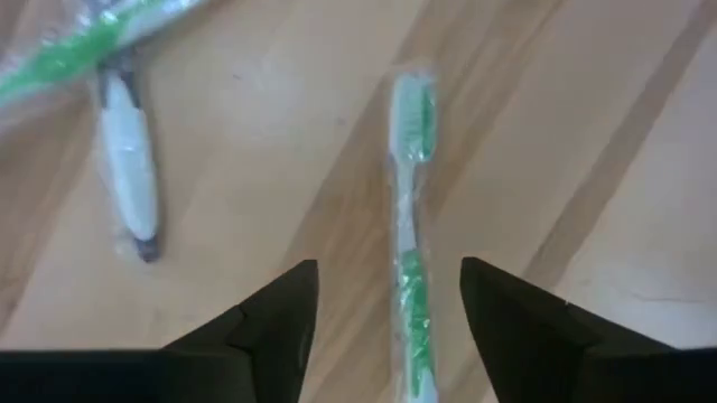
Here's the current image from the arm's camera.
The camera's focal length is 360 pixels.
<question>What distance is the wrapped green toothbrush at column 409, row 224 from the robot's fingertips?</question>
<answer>around 3.9 cm</answer>
